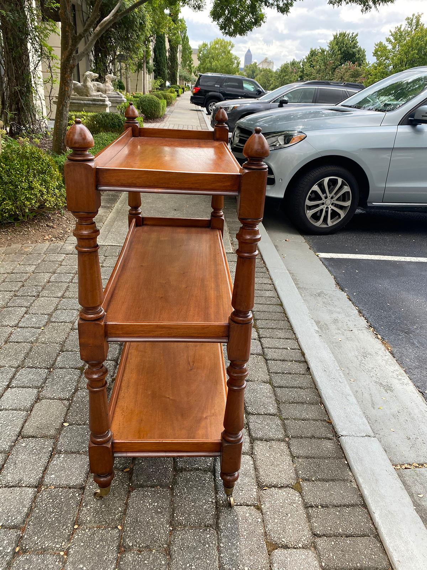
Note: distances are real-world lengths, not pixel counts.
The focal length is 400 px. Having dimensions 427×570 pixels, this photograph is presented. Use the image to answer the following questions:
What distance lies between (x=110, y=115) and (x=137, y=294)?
917cm

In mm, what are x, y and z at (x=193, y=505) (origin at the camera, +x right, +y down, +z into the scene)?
(-92, 1006, 1851)

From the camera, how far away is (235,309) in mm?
1559

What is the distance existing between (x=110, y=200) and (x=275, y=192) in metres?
2.52

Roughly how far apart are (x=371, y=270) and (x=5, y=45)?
332 inches

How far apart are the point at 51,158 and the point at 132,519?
4.59 metres

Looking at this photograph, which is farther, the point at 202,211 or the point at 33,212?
the point at 202,211

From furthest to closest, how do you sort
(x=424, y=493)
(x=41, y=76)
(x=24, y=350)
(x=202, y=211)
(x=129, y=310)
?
(x=41, y=76), (x=202, y=211), (x=24, y=350), (x=424, y=493), (x=129, y=310)

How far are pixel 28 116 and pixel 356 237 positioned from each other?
7.60 metres

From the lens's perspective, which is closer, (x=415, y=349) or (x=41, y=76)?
(x=415, y=349)

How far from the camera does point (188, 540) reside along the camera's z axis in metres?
1.70

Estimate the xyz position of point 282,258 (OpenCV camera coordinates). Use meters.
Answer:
(0.80, -0.30, 4.70)

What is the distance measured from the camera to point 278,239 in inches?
208

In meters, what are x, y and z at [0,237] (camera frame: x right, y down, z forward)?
(-2.38, -0.53, 4.51)

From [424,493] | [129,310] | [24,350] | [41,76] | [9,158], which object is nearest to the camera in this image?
[129,310]

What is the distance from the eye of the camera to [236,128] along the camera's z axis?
21.4 ft

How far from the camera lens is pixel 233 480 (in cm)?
184

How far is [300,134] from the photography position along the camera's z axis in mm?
5023

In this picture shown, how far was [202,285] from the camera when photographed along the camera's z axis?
208cm

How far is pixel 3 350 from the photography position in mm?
2793

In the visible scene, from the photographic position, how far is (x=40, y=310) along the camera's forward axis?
327 cm

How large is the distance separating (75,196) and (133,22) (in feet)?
61.7

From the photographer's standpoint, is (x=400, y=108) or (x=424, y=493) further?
(x=400, y=108)
